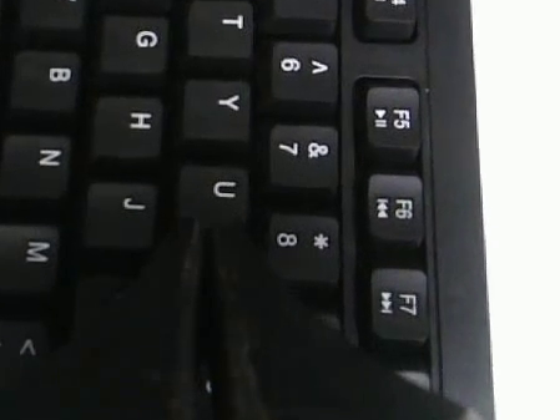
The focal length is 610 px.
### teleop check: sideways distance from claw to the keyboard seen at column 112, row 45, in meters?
left 0.020 m

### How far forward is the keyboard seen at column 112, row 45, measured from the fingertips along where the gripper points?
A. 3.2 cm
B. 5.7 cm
A

